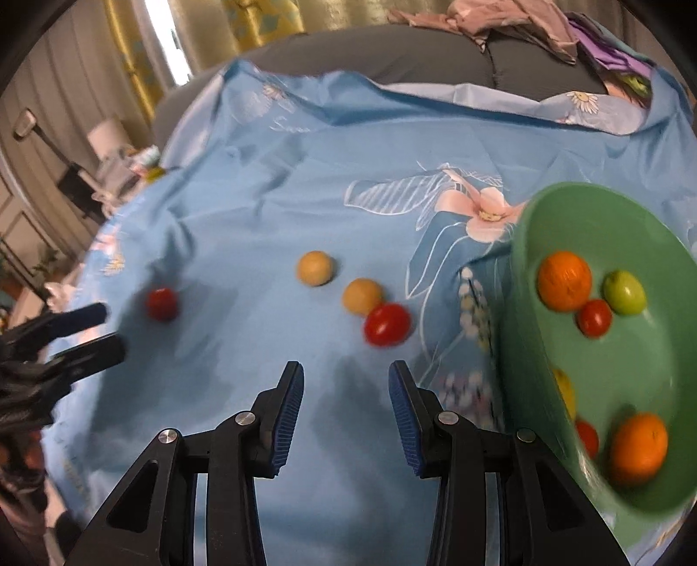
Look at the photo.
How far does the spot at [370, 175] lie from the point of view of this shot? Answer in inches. It's 10.3 inches away.
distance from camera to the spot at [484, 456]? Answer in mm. About 62 millimetres from the camera.
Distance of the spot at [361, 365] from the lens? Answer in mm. The depth is 161 millimetres.
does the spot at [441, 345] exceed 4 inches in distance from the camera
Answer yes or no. yes
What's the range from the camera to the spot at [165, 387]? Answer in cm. 17.3 centimetres, roughly.
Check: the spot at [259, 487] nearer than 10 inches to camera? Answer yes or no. yes
